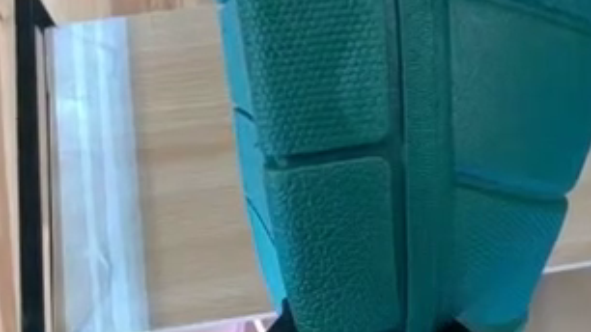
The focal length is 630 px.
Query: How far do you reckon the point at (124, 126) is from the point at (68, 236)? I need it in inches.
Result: The segment joining the point at (124, 126) and the point at (68, 236) has a length of 2.8 in.
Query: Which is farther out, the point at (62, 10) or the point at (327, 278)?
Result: Depth comparison of the point at (62, 10) and the point at (327, 278): the farther is the point at (62, 10).
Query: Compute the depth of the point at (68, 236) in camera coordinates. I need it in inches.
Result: The point at (68, 236) is at a depth of 13.4 in.
